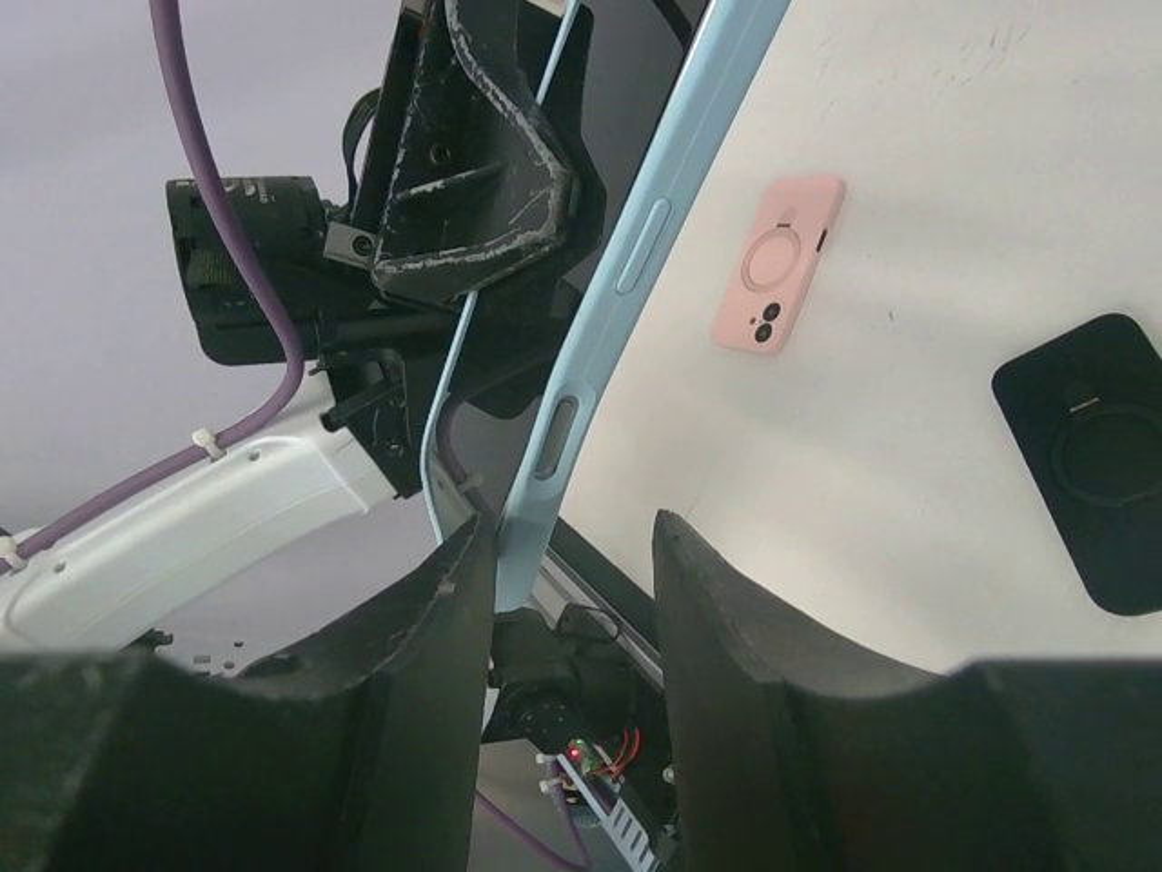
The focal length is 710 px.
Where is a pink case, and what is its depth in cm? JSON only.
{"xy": [768, 286], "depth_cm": 56.4}
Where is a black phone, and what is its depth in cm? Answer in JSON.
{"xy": [1079, 398], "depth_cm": 37.2}
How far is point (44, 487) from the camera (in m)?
0.58
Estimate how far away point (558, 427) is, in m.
0.14
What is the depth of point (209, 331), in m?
0.27
